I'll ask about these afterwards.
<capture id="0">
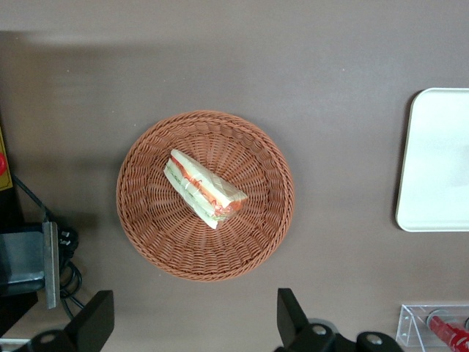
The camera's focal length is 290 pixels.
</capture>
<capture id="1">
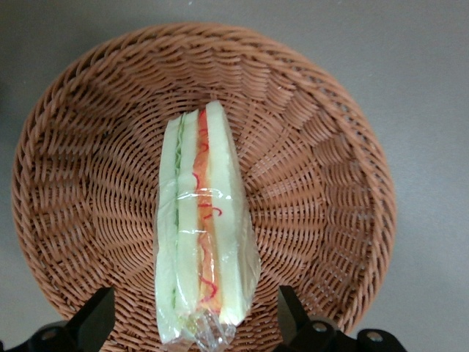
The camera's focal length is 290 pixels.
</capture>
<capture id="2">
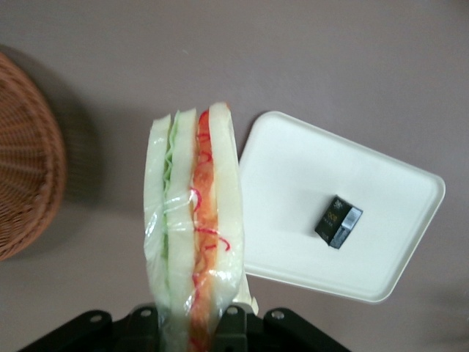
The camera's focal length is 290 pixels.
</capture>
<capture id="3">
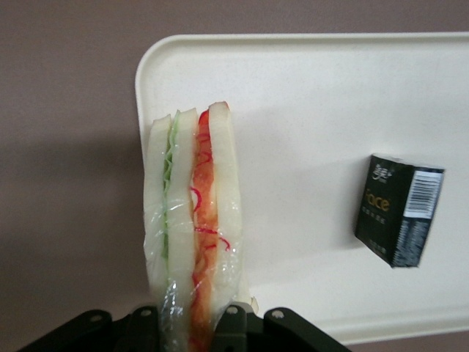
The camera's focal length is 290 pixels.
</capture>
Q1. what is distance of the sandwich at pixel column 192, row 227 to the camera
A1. 4.7 in

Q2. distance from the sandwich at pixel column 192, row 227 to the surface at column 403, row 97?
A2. 8.3 in

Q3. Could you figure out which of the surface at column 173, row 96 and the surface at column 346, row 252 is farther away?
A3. the surface at column 346, row 252

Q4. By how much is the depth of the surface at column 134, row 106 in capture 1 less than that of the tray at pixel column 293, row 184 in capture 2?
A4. 8.8 in

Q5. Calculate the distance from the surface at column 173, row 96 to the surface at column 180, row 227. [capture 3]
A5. 4.9 in

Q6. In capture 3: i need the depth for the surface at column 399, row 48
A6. 8.7 in

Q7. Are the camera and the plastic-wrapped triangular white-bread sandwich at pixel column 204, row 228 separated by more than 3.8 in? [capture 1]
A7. yes

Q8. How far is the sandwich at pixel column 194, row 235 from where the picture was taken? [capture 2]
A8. 4.7 in

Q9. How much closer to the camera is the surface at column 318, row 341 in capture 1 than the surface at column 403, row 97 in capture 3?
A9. 5.3 in

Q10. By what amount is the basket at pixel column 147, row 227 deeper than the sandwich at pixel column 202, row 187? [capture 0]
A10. 3.5 in

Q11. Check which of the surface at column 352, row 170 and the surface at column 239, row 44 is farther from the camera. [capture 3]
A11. the surface at column 352, row 170

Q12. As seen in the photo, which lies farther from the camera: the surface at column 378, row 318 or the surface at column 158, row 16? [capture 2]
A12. the surface at column 378, row 318

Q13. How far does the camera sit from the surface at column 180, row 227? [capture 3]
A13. 4.7 in

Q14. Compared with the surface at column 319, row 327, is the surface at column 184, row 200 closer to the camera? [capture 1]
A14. no

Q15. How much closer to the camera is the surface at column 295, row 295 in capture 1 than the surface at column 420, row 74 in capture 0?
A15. 14.1 in

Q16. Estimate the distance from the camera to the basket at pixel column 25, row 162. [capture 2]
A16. 14.6 in

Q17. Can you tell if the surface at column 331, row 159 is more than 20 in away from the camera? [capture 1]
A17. no

